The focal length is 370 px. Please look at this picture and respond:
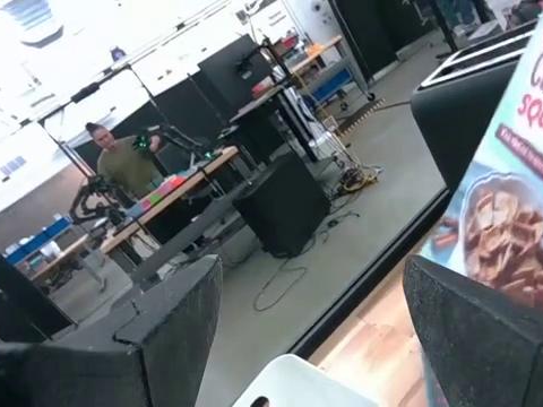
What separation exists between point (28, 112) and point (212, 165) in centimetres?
232.3

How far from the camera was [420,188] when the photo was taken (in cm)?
229.2

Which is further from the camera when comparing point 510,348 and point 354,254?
point 354,254

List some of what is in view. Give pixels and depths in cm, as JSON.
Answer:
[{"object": "person", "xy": [125, 170], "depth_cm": 299.2}]

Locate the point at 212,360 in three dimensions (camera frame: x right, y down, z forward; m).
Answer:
(-0.344, 0.909, 2.119)

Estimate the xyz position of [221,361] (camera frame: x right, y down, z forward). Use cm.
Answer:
(-28.3, 88.8, 205.4)

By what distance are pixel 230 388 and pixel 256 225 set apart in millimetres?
1087

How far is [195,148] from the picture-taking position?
3009 millimetres

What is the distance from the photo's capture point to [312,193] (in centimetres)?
269.5

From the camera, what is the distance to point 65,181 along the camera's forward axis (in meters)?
4.070

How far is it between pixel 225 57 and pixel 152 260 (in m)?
1.696

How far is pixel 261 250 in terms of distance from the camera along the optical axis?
9.747 feet

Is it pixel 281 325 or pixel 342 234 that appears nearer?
pixel 281 325

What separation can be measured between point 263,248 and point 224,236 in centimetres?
32.1

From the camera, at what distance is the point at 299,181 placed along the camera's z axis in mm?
2630

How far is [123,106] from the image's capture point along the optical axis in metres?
3.868

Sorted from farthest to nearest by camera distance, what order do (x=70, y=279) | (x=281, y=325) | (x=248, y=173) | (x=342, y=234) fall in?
1. (x=70, y=279)
2. (x=248, y=173)
3. (x=342, y=234)
4. (x=281, y=325)

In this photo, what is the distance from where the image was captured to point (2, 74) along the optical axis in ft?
11.696
